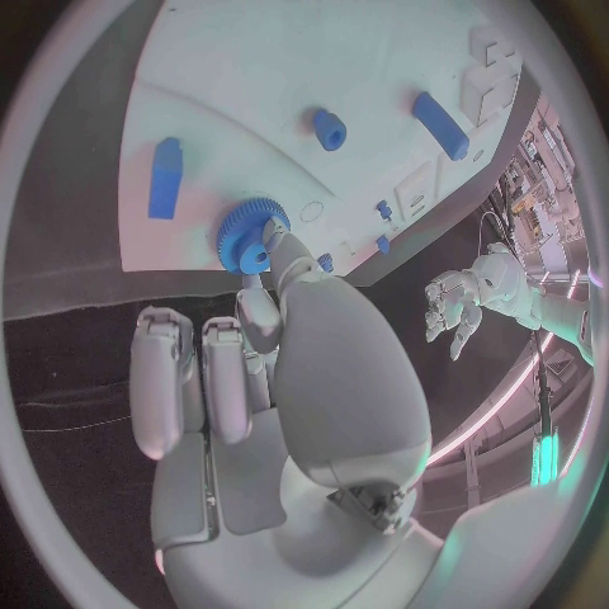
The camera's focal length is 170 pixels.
| camera range to the small blue peg seen at <327, 127> | 5.9cm |
| camera range to the spot at <293, 157> | 8.0cm |
| camera range to the longer blue block seen at <165, 175> | 4.5cm |
| camera range to the spot at <156, 246> | 9.3cm |
| camera range to the blue gear seen at <253, 231> | 11.6cm |
| camera range to the spot at <331, 244> | 22.3cm |
